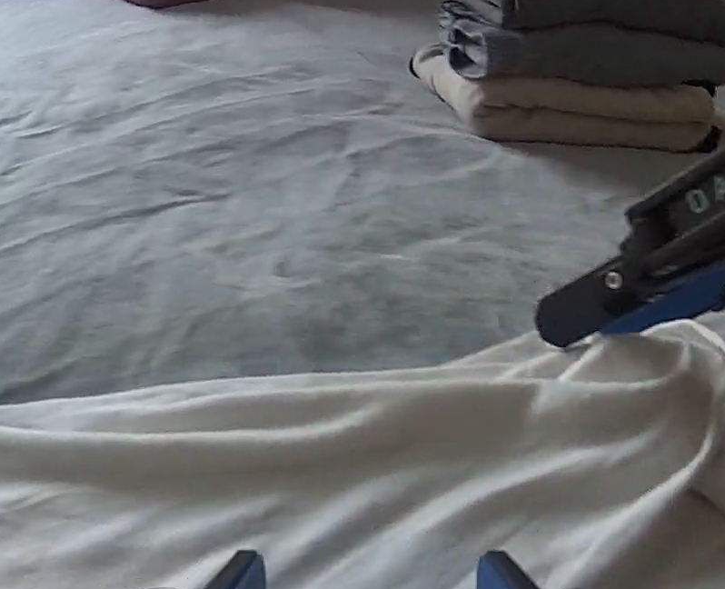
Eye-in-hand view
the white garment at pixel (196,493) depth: 190mm
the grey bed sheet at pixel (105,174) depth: 383mm
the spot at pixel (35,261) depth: 302mm
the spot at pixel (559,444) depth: 202mm
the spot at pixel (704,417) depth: 194mm
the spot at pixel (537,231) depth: 331mm
